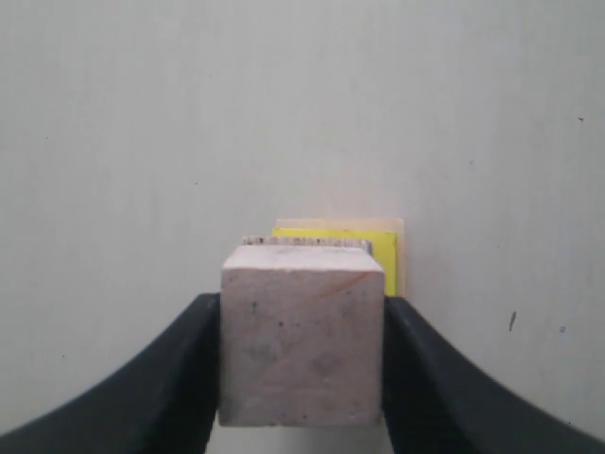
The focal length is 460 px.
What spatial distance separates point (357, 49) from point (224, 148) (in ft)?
0.44

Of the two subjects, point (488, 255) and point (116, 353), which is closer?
point (488, 255)

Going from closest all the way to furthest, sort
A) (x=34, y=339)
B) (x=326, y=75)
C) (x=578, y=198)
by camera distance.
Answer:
1. (x=578, y=198)
2. (x=326, y=75)
3. (x=34, y=339)

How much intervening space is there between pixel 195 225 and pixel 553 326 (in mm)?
278

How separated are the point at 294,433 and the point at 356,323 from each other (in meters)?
0.27

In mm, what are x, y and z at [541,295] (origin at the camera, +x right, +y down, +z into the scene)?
(168, 63, 329)

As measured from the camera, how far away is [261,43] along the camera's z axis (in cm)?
39.1

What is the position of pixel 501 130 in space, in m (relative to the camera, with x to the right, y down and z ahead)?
(0.148, -0.056, 0.345)

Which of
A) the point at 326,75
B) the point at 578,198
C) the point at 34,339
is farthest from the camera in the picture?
the point at 34,339

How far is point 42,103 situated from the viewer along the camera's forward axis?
1.408ft

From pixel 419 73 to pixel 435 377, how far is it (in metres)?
0.32

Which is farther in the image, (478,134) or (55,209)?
(55,209)

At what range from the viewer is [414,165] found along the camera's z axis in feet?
1.17

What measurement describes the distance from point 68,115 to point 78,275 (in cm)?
14.3

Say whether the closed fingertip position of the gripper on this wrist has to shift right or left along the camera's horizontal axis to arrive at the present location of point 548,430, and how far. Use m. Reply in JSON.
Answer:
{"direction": "right", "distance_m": 0.033}

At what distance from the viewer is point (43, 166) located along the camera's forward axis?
1.383 feet

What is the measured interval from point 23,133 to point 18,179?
42 millimetres

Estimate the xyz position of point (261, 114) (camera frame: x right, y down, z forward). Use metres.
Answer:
(-0.033, -0.075, 0.385)

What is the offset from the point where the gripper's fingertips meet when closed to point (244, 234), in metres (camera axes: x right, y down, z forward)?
(-0.047, -0.009, 0.257)

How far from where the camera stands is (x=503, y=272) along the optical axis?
0.34 metres

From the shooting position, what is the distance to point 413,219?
0.35 meters

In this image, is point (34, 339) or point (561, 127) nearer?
point (561, 127)

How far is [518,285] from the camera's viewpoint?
0.33 metres

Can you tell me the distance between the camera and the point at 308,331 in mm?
96

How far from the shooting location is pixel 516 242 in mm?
335

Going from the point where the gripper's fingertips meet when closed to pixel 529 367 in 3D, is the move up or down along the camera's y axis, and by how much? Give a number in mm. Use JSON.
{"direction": "down", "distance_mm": 80}

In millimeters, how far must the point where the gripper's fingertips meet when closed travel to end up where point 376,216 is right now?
245
